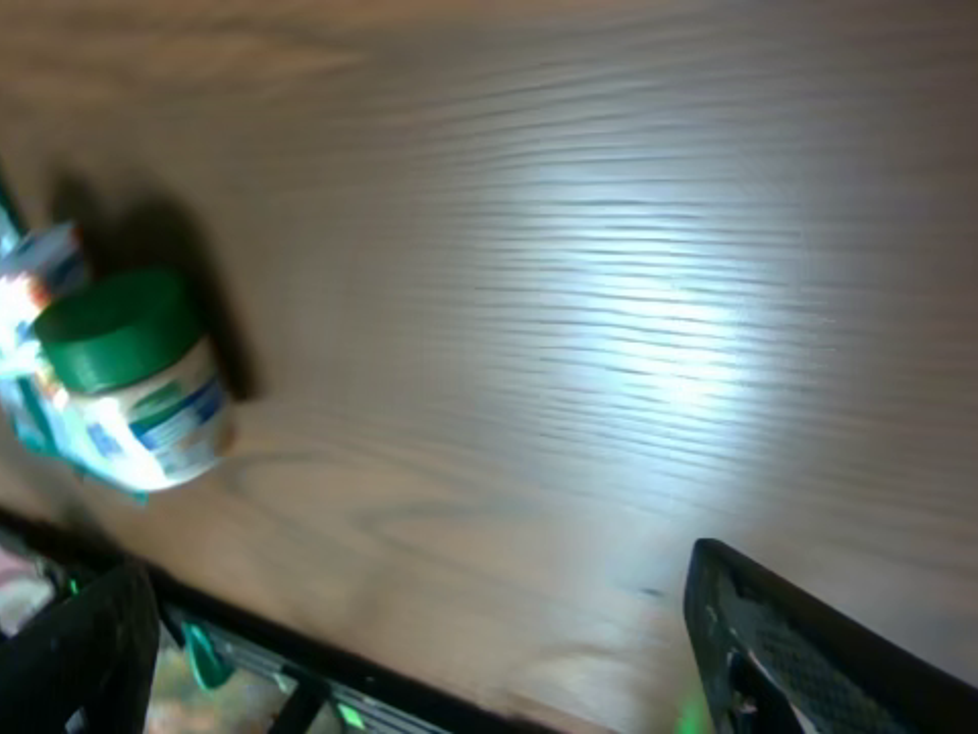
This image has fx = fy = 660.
What's the z-distance of the green plastic lid from the camera? Answer in meters.

0.260

What would you say the width of the green plastic lid is? Answer in meters.

0.060

